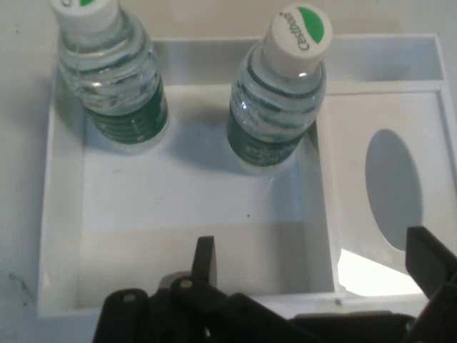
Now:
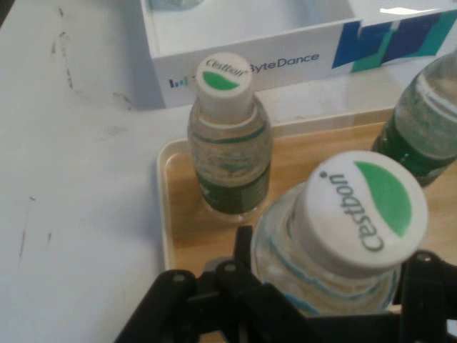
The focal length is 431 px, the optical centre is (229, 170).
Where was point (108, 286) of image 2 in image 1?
out of view
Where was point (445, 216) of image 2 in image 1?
out of view
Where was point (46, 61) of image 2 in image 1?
out of view
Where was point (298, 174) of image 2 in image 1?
out of view
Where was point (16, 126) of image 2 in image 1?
out of view
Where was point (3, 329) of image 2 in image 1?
out of view
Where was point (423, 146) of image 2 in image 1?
out of view
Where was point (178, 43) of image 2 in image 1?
[110, 208]
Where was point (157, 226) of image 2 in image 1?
out of view
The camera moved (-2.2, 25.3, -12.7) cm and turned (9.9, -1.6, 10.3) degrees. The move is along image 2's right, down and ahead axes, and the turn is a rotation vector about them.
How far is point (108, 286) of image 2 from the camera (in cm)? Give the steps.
Match in image 1: out of view, so can't triangulate
Depth ≈ 37.5 cm
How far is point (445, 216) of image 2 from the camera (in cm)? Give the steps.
Match in image 1: out of view, so can't triangulate
Depth ≈ 39.3 cm
